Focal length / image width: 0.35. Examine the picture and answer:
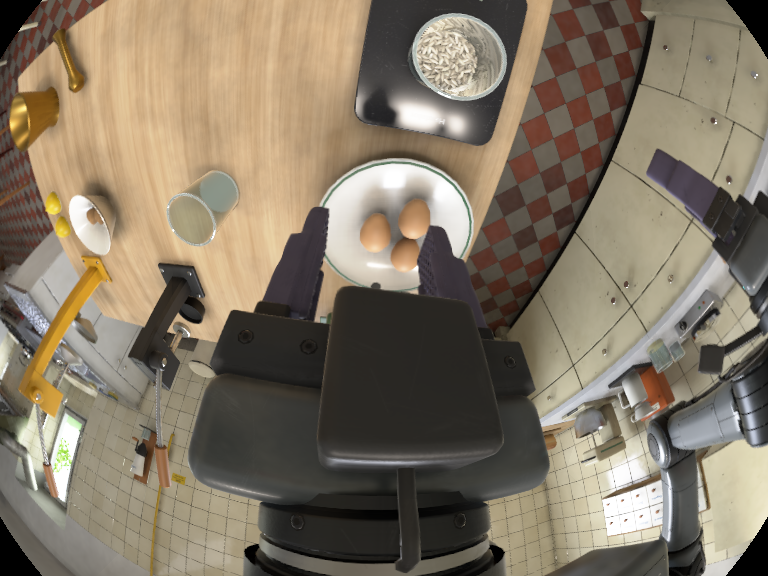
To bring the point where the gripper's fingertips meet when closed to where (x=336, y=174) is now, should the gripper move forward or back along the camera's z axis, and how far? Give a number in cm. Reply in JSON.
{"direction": "forward", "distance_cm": 17.6}

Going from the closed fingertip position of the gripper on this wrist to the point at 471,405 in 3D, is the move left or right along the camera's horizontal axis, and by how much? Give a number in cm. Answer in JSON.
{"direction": "right", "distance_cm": 2.0}

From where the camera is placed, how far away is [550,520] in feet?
4.53

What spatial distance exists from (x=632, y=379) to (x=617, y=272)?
546 millimetres

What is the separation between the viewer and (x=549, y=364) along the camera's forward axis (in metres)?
1.38

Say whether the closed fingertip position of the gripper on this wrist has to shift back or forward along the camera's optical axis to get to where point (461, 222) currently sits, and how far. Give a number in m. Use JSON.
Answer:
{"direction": "forward", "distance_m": 0.198}

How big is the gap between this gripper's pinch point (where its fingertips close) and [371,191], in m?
0.20

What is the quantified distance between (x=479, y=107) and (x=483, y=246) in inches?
50.98

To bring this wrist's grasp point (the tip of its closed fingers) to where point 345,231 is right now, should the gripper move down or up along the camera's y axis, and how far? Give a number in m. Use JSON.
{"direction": "up", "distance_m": 0.050}

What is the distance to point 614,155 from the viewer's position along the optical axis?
2.951 feet

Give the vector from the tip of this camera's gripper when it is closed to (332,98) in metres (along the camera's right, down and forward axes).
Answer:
(-0.056, -0.193, 0.105)

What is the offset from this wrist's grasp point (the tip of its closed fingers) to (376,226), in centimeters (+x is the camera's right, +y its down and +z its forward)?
(-0.5, -4.8, 18.3)

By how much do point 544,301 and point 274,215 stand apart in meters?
1.68

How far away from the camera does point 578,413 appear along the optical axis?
46.80 inches

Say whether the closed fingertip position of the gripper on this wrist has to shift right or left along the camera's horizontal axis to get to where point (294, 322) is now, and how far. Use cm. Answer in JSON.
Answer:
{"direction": "left", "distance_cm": 2.0}

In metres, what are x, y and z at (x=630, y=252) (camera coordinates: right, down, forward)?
(1.131, -0.163, 0.863)

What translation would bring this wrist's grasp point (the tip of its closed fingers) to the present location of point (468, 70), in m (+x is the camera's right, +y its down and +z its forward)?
(0.090, -0.189, 0.045)

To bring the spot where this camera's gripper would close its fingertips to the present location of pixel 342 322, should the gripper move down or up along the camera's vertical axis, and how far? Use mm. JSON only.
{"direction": "down", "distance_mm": 37}

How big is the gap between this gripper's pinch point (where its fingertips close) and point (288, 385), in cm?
11.1

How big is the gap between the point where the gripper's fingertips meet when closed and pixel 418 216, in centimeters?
18.5
